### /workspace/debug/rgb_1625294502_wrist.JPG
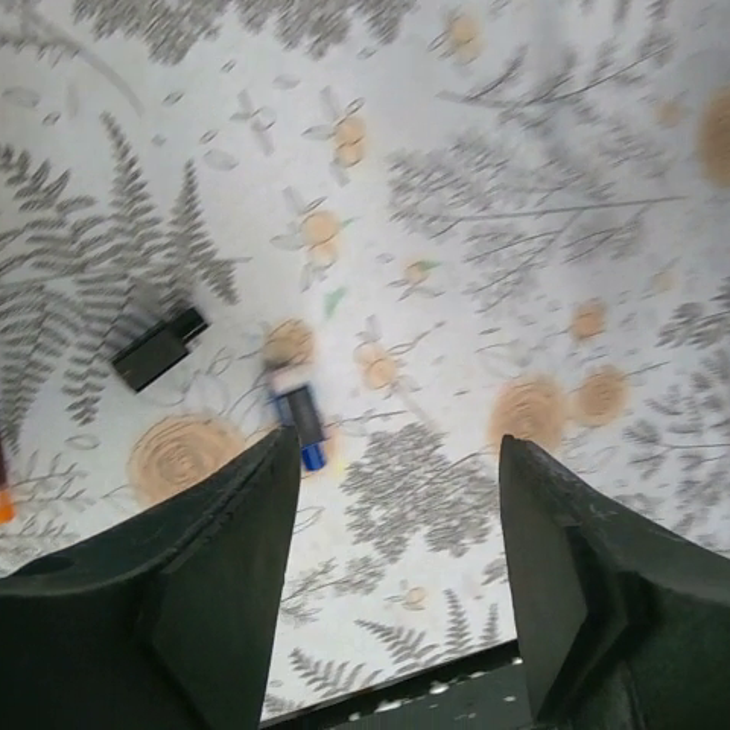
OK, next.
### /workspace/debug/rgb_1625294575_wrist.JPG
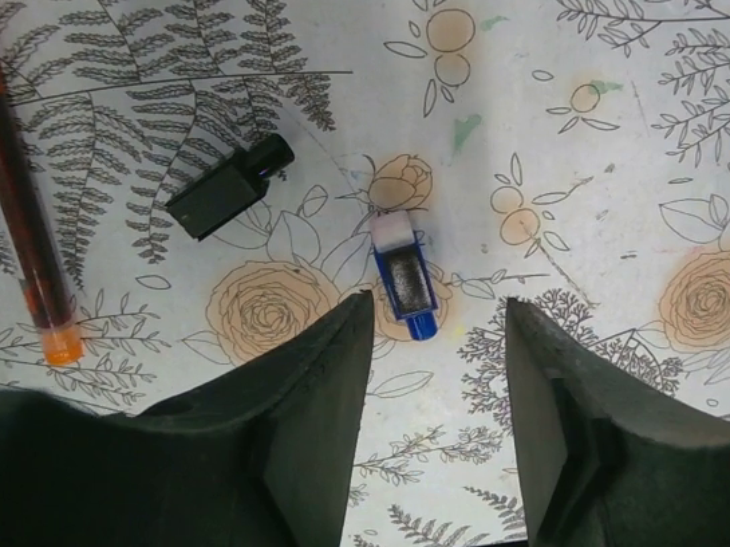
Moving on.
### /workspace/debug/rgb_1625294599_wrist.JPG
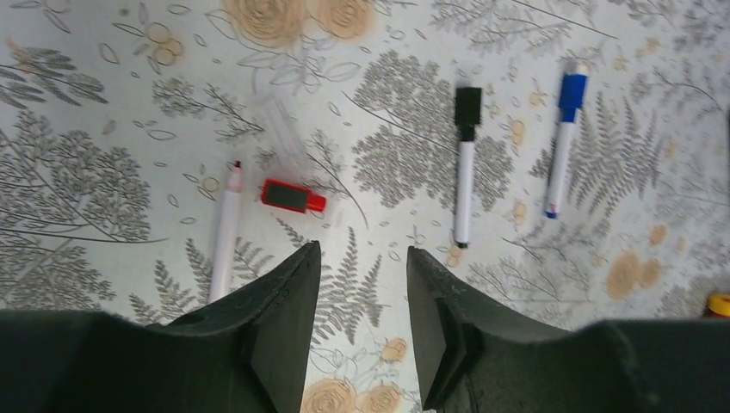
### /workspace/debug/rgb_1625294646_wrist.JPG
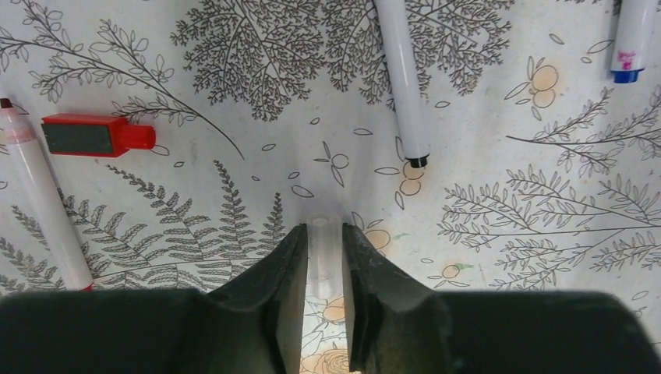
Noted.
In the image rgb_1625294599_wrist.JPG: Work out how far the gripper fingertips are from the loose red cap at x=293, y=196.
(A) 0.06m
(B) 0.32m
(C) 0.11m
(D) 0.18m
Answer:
A
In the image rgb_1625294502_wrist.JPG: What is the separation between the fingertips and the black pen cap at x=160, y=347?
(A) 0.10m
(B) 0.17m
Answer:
A
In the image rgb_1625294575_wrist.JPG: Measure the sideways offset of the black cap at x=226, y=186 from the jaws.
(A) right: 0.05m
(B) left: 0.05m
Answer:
B
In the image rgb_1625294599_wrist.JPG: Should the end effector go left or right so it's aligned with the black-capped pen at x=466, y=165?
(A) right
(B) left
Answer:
A
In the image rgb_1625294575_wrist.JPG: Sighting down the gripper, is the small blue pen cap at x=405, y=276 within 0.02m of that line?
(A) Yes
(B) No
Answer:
A
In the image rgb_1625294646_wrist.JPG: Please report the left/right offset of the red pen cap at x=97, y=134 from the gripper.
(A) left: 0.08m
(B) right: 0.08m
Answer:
A
